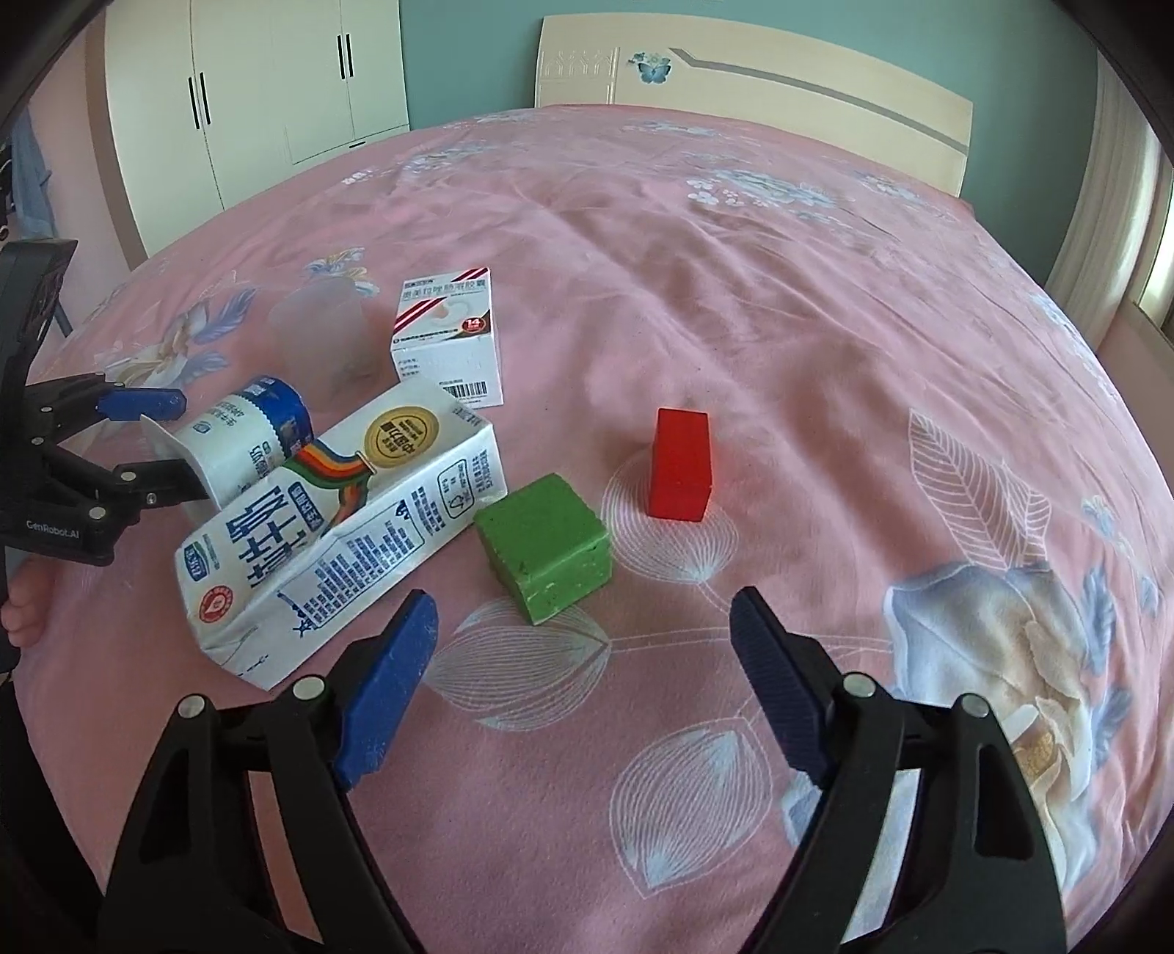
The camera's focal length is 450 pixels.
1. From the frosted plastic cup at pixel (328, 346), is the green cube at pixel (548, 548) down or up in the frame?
Down.
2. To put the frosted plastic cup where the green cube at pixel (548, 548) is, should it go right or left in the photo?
Right.
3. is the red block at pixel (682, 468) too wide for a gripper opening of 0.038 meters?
No.
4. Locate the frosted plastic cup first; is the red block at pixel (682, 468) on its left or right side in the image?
Right.
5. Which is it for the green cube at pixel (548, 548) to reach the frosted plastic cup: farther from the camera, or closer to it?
Farther.
